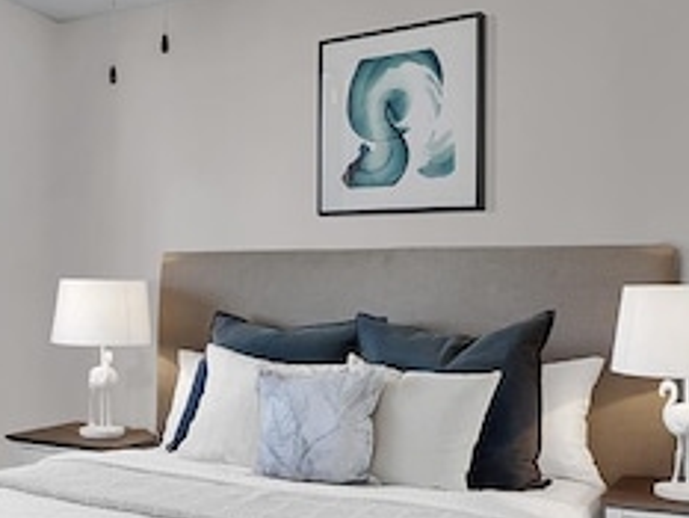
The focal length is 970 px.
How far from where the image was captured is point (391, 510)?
2.58 meters

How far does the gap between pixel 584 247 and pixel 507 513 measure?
127 cm

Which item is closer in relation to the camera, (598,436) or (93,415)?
(598,436)

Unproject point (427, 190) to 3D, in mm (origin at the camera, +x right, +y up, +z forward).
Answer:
(315, 271, 4023)

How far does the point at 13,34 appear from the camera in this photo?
4.61m

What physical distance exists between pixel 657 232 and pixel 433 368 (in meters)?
0.95

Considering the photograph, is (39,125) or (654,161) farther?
(39,125)

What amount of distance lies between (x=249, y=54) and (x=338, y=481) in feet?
7.09

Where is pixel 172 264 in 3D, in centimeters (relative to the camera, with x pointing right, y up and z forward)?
(-81, -3, 445)

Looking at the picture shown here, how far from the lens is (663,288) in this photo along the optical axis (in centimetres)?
322

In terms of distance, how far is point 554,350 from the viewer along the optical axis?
145 inches

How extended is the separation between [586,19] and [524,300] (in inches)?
42.0

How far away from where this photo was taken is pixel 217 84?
447cm

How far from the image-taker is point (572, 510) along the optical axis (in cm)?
296

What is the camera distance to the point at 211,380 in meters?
3.64

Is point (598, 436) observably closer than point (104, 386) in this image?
Yes

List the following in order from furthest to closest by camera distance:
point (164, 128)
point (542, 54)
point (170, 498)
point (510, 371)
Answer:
point (164, 128) → point (542, 54) → point (510, 371) → point (170, 498)

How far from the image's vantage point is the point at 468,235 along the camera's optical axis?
13.0ft

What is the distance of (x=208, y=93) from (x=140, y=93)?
0.41 m

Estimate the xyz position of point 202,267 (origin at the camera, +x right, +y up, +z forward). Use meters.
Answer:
(-0.66, -0.04, 4.37)

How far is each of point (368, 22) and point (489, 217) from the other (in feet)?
3.22

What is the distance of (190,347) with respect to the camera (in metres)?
4.34

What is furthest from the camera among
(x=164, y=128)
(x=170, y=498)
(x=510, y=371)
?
(x=164, y=128)
